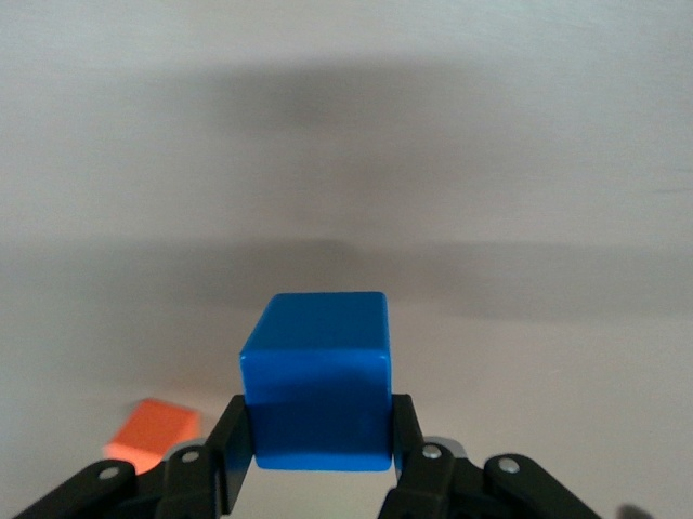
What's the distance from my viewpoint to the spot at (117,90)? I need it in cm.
Approximately 23.9 centimetres
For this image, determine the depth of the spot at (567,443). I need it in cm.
Approximately 30.0 centimetres
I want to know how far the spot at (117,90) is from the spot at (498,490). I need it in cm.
Approximately 26.8 centimetres
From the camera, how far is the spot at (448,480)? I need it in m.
Approximately 0.103 metres
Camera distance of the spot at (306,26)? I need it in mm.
Approximately 208 millimetres
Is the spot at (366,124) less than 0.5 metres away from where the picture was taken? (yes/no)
Yes
